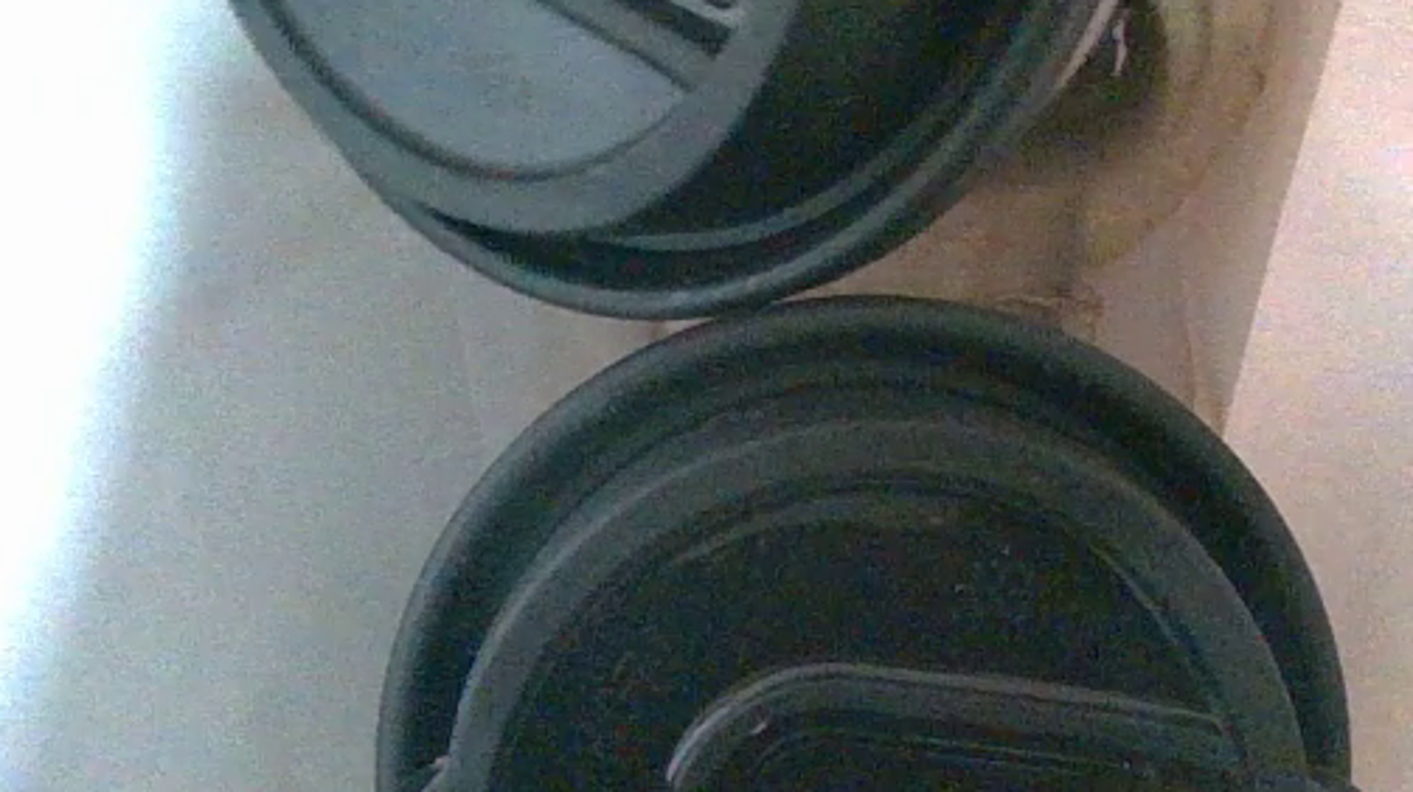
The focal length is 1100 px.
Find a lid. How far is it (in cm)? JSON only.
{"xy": [872, 641], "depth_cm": 8.7}
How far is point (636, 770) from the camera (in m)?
0.087
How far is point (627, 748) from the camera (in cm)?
8.7
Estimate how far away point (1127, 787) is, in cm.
8.7
